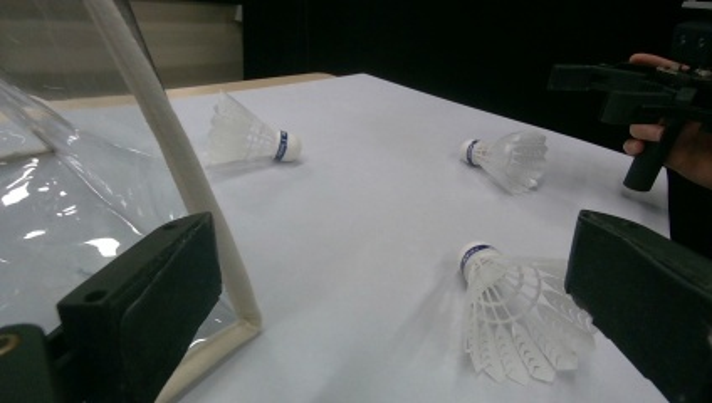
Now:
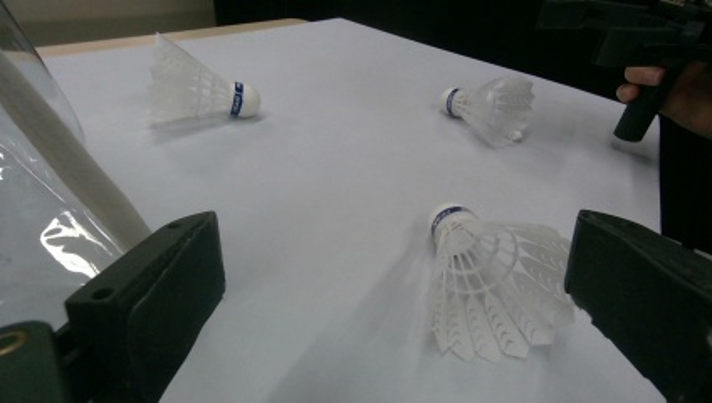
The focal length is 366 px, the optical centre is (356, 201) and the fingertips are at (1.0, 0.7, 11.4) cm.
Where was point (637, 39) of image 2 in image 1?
[636, 101]
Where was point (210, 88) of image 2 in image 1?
[258, 135]
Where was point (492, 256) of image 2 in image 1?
[517, 289]
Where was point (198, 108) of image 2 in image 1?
[249, 152]
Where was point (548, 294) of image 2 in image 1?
[570, 324]
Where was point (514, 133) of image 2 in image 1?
[530, 181]
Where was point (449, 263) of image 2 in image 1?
[478, 295]
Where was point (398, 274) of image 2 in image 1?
[432, 304]
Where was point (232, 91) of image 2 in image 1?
[278, 138]
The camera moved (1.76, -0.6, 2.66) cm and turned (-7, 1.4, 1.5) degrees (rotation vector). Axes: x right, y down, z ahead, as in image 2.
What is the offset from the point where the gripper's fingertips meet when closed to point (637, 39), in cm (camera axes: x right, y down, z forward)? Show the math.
Match in image 1: (636, 101)
Lens distortion: small
With the camera's turn undone = (636, 101) rotated by (7, -1.4, -1.5) degrees = (630, 46)
Disparity in x = 630 − 637 = -7 px, too small to triangulate
Depth ≈ 23.4 cm
Right of the camera ≈ 18.2 cm
Down from the camera ≈ -10.5 cm
From the fingertips = (right, down, depth) − fingertips = (18.2, -10.5, 23.4) − (1.0, 0.7, 11.4) = (17.2, -11.2, 12.0) cm
Between the fingers? no
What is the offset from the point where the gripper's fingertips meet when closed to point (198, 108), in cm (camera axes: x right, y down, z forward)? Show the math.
Match in image 1: (249, 152)
Lens distortion: small
With the camera's turn undone = (249, 152) rotated by (7, -1.4, -1.5) degrees = (235, 108)
Disparity in x = 235 − 198 = 37 px
Pixels from centre = 235 − 356 = -121 px
Depth = (focal length × move right − pixels from centre × move ahead) ÷ disparity = (366 × 1.76 − (-121) × 2.66) ÷ 37 = (644.16 − (-321.86)) ÷ 37 = 966.02 ÷ 37 = 26.1 cm
Right of the camera = (x − centre x) × depth ÷ focal length = (198 − 356) × 26.1 ÷ 366 = -11.3 cm
Down from the camera = (y − centre y) × depth ÷ focal length = (108 − 201) × 26.1 ÷ 366 = -6.6 cm
From the fingertips = (right, down, depth) − fingertips = (-11.3, -6.6, 26.1) − (1.0, 0.7, 11.4) = (-12.3, -7.3, 14.7) cm
Between the fingers? no
